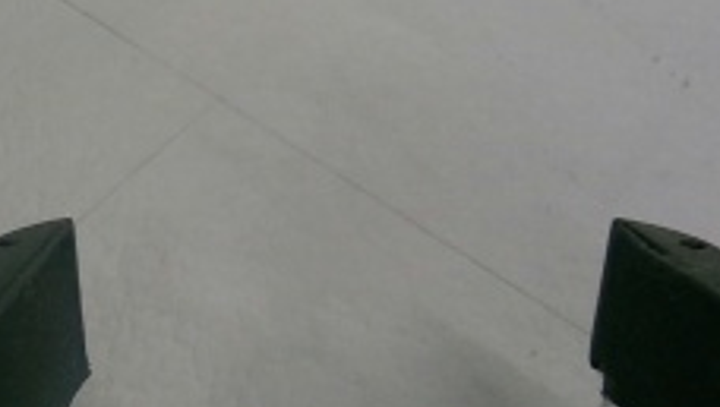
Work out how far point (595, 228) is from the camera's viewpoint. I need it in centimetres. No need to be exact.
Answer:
About 15 cm from the camera.
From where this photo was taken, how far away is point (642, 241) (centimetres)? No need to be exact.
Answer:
That's 9 cm.
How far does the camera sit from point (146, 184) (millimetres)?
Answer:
Point (146, 184) sits about 148 mm away.
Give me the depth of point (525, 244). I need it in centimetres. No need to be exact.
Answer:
I'd say 15 cm.
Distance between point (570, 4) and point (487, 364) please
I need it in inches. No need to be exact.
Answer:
My estimate is 4 in.
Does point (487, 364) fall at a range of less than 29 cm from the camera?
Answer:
Yes.
